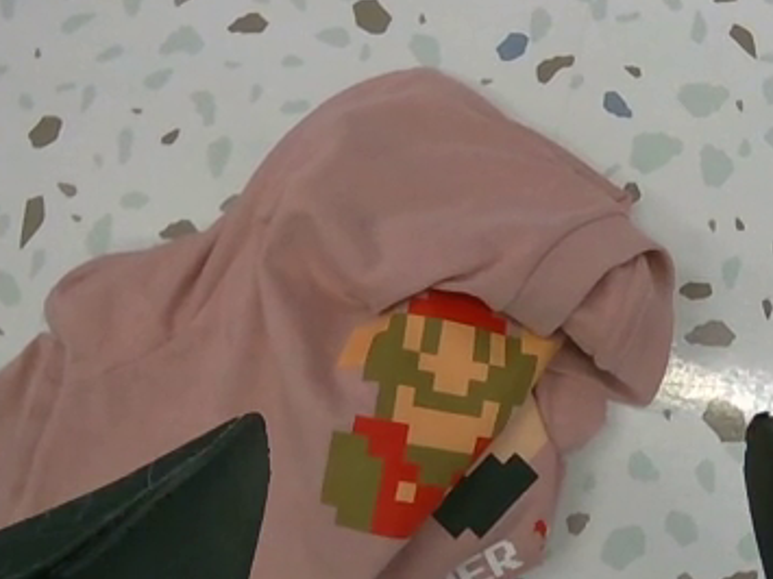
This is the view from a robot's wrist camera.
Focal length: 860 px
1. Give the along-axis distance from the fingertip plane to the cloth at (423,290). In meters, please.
about 0.139m
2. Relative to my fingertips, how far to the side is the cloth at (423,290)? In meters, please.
left by 0.032m
